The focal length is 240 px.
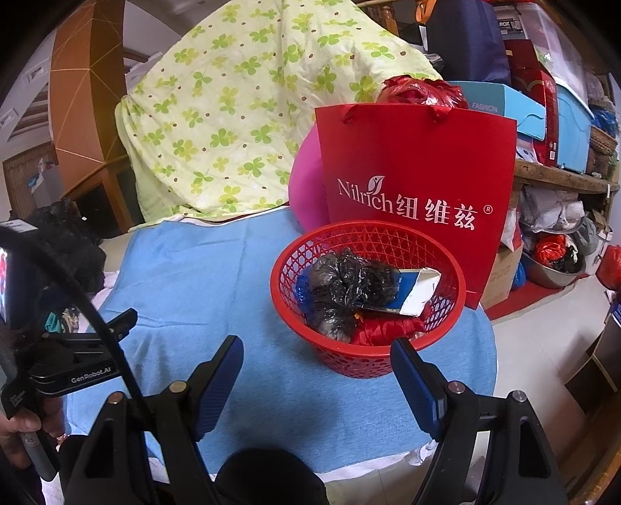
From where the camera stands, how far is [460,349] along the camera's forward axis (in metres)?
0.316

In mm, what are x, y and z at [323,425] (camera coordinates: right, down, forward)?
(11, 200, 270)

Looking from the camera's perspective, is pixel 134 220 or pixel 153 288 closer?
pixel 153 288

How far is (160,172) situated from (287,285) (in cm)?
100.0

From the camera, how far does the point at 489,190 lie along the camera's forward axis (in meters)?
0.241

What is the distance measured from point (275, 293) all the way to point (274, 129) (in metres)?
0.970

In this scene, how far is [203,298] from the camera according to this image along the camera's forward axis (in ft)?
1.636

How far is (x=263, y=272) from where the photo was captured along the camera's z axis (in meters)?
0.540

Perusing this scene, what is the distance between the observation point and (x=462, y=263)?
330 mm

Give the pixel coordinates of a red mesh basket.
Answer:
(369, 350)

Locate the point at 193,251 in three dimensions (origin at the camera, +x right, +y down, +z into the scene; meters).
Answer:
(-0.395, -0.071, 0.703)

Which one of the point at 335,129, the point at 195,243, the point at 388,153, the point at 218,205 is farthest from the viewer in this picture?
the point at 218,205

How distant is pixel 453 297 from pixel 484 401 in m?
0.210

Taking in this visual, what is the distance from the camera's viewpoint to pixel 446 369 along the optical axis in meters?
0.296

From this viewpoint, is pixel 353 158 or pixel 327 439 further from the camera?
pixel 353 158

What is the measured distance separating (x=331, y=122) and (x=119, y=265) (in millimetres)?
926

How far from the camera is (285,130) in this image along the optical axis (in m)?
0.925

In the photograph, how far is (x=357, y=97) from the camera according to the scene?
1.886ft

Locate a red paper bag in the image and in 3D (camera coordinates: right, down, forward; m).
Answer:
[415, 187], at (0.143, -0.122, 0.300)
